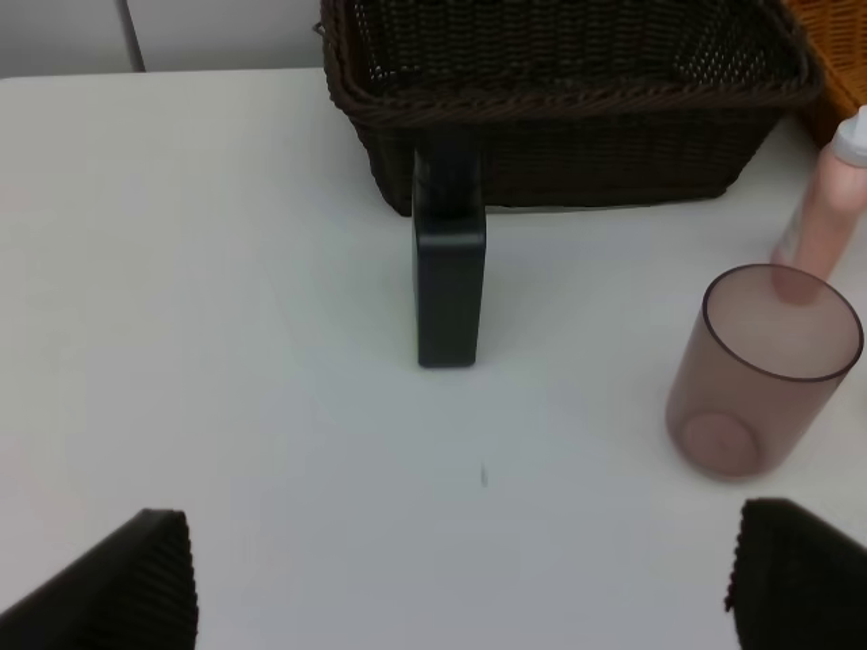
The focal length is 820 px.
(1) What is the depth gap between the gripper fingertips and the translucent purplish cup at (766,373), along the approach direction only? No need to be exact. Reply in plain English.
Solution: Projected onto the approach axis, the distance from the fingertips to the translucent purplish cup at (766,373) comes to 21 centimeters.
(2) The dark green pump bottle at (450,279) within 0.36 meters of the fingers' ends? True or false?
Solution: True.
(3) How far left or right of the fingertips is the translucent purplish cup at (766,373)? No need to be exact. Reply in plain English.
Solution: The lateral shift required before the jaws line up with the translucent purplish cup at (766,373) is 14 centimeters to the right.
